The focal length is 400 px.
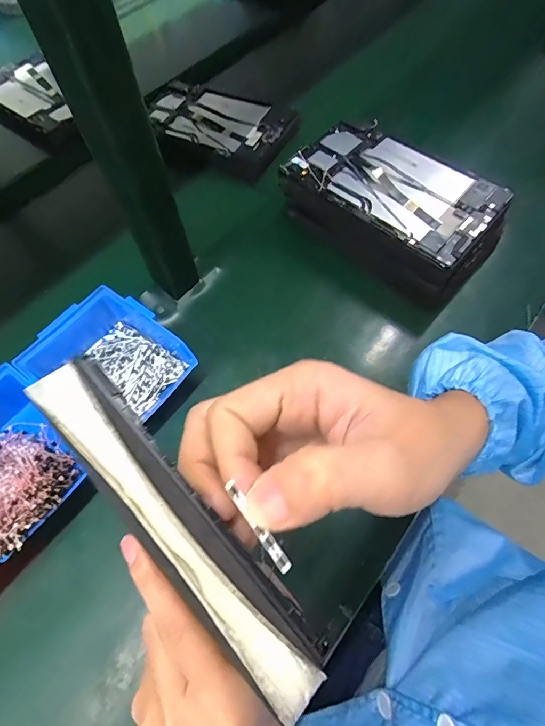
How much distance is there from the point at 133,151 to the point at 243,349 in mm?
229

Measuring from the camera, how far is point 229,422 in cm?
16.0

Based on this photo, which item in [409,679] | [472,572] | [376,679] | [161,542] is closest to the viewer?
[161,542]

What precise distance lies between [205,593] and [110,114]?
322mm

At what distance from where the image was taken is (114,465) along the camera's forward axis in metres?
0.144

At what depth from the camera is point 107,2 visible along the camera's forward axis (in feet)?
0.836

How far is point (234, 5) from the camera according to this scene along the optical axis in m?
0.991

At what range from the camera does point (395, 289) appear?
490mm

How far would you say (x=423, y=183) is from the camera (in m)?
0.476

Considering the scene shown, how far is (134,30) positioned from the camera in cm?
115.2

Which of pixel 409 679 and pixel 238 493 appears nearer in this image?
pixel 238 493

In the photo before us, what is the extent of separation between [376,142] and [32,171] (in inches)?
19.90

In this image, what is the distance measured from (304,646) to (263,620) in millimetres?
17

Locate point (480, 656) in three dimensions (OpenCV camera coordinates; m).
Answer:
(0.156, 0.219, 0.296)

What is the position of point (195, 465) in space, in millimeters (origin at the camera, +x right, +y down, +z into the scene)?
(-32, 43, 167)

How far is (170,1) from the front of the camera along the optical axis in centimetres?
107.2

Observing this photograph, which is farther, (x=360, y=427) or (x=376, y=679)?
(x=376, y=679)

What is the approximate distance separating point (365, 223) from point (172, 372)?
27.4cm

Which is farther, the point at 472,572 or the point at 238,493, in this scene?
the point at 472,572

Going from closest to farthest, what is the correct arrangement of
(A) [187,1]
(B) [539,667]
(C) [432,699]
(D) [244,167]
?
(B) [539,667], (C) [432,699], (D) [244,167], (A) [187,1]

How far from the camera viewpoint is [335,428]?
0.539 feet

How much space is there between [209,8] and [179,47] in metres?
0.159

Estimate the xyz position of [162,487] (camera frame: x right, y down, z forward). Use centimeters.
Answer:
(-4.1, 4.6, 14.7)
